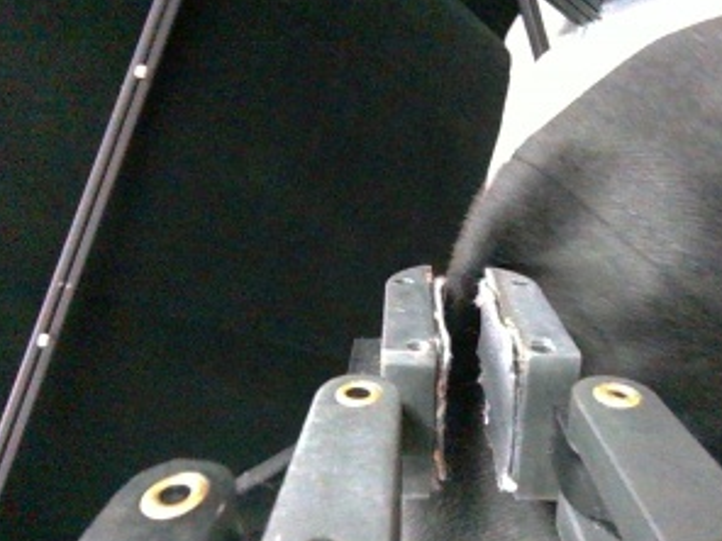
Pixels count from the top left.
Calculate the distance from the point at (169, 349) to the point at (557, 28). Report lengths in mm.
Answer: 1485
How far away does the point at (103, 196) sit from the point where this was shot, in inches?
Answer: 40.7
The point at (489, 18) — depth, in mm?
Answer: 1633
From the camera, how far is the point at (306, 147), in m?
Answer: 1.243
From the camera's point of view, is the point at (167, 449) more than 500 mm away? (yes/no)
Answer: yes
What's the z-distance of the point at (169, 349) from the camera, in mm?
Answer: 1152
